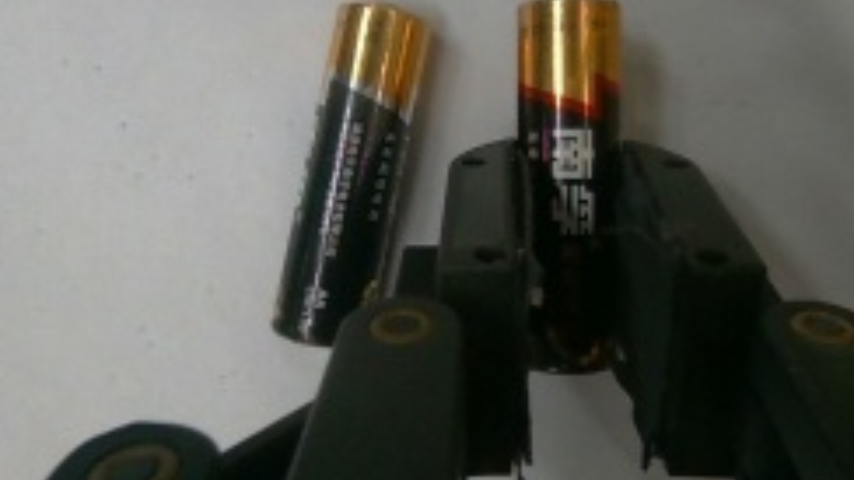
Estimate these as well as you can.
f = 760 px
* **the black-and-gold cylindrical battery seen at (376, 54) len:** 0.05 m
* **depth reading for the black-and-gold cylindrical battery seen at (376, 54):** 0.11 m
